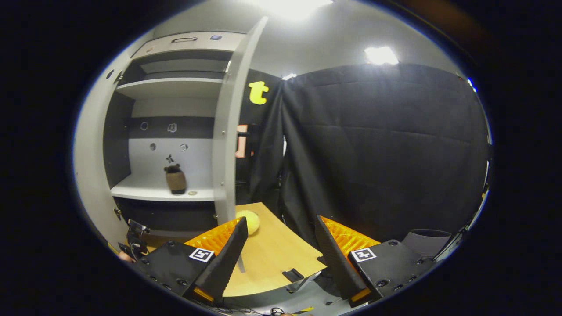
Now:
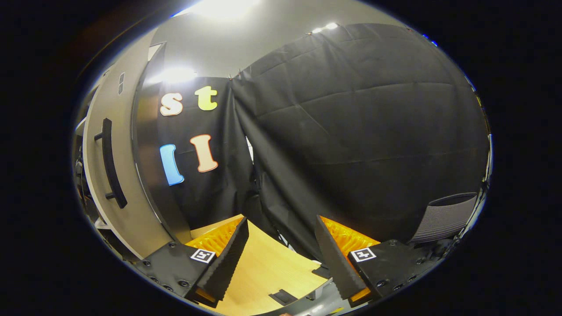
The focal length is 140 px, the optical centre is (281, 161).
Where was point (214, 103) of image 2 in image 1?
[264, 99]
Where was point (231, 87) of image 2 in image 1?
[282, 88]
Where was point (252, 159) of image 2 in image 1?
[283, 156]
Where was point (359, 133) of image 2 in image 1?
[380, 164]
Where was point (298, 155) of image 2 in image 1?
[328, 166]
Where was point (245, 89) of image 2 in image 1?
[295, 95]
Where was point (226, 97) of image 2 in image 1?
[275, 96]
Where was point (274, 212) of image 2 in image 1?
[287, 207]
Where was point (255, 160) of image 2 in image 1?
[286, 159]
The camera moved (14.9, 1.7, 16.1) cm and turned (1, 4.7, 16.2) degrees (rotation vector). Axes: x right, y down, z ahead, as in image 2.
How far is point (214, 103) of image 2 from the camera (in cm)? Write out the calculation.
In image 1: (264, 99)
Lens distortion: too large to triangulate
Depth by eye: about 105.9 cm
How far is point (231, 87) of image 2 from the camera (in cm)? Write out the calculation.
In image 1: (282, 88)
Lens distortion: too large to triangulate
Depth by eye: about 115.3 cm
